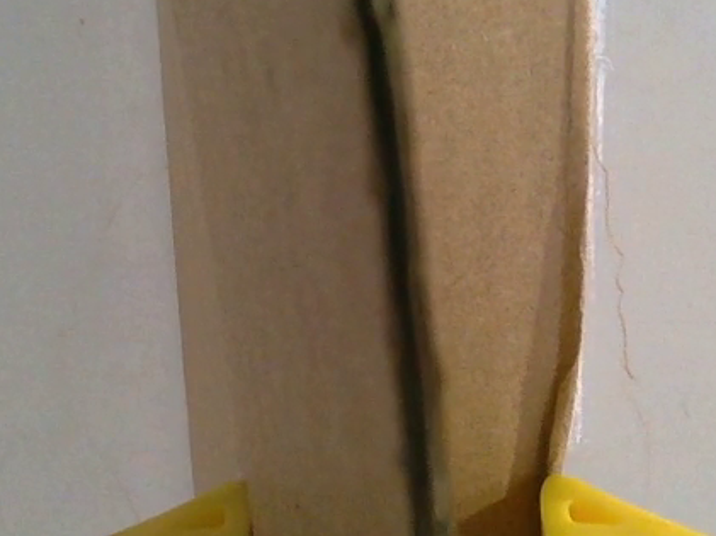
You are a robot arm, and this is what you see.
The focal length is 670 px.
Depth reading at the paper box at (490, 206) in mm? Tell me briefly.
Maybe 80mm.
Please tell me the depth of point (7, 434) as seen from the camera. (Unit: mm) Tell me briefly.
Maybe 237mm.
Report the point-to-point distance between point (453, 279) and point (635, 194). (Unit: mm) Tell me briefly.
I get 186mm.
